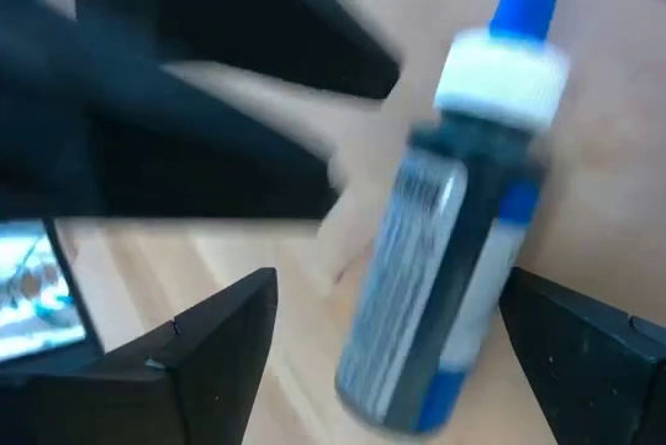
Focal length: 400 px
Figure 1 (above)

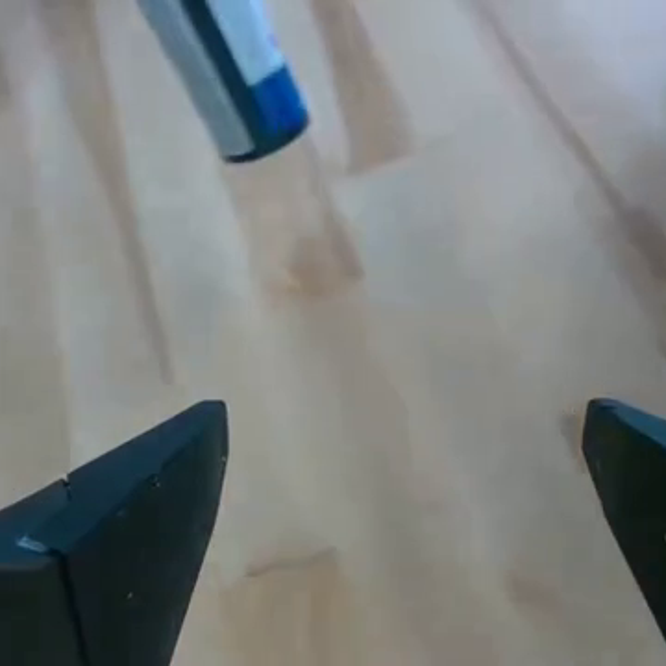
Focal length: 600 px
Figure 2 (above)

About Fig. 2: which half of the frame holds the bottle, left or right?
Left.
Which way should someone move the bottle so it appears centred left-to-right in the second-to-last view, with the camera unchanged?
Left.
